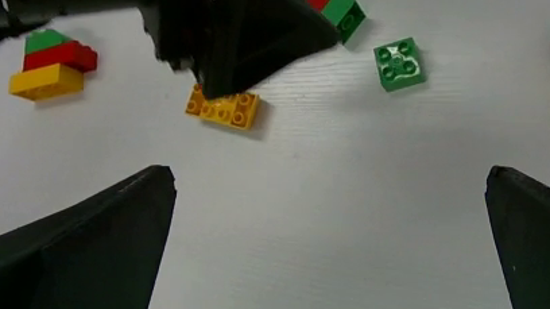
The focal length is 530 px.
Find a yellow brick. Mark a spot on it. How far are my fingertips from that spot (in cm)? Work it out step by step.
Where the fingertips would meet: pixel (327, 177), depth ~ 14.9 cm
Yellow brick: pixel (51, 81), depth ~ 50.0 cm
Forward = object depth - fingertip depth = 50.0 - 14.9 = 35.1 cm
Right of the fingertips ~ -26.1 cm
Down from the fingertips ~ -4.1 cm
Total distance = sqrt(forward**2 + right**2 + down**2) = sqrt(35.1**2 + (-26.1)**2 + (-4.1)**2) = 43.9 cm
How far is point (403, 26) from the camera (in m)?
0.427
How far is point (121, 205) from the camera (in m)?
0.116
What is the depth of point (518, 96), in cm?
38.2
